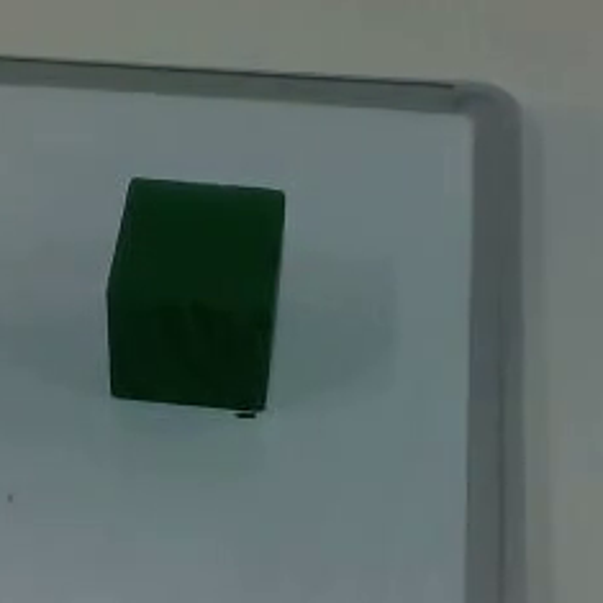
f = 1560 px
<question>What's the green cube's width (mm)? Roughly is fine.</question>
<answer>48 mm.</answer>
